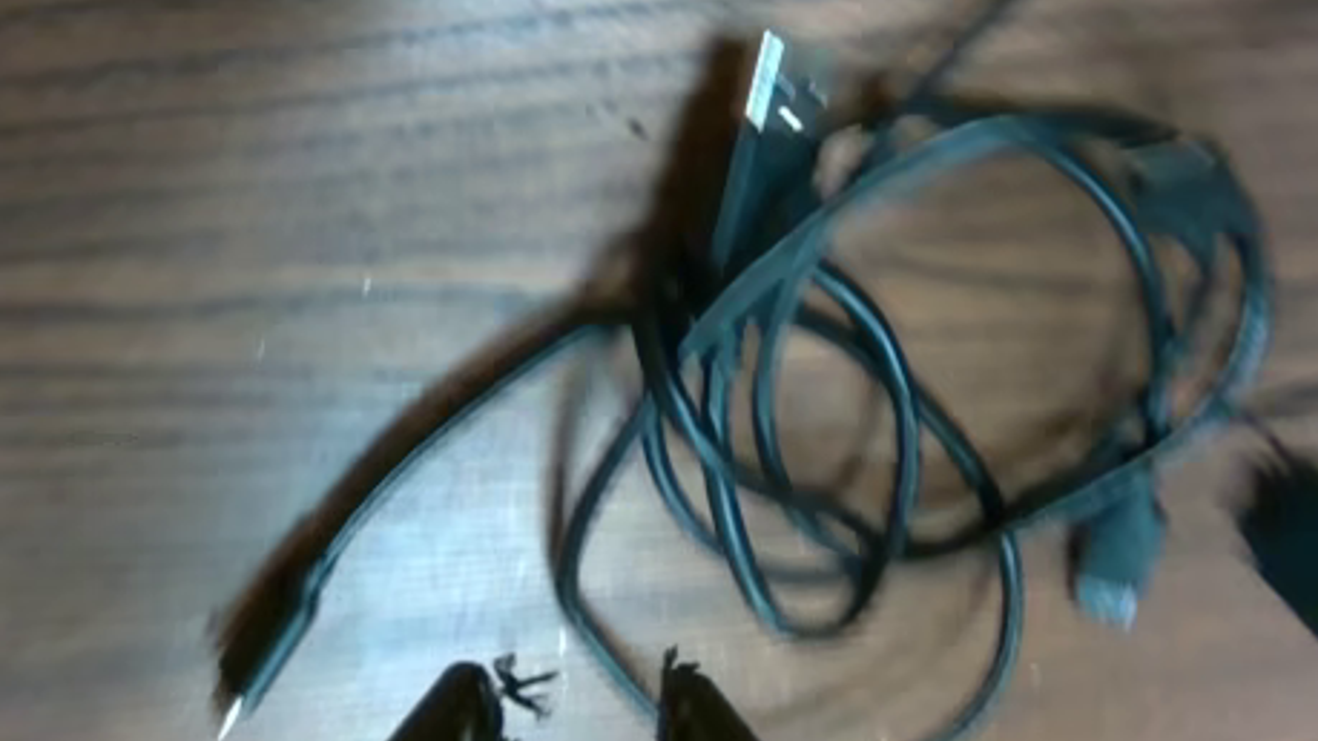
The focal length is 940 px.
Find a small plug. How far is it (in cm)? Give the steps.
Pixel: (1118, 538)
Edge pixels: (1075, 528), (1155, 561)
Span in the image = √((1155 − 1075)² + (561 − 528)²) = 87 px
True span ≈ 2.1 cm
Distance = focal length × true span / span in the image = 940 × 2.1 / 87 = 22.7 cm
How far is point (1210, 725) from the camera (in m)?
0.27
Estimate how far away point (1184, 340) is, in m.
0.19
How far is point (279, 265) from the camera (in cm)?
14.0
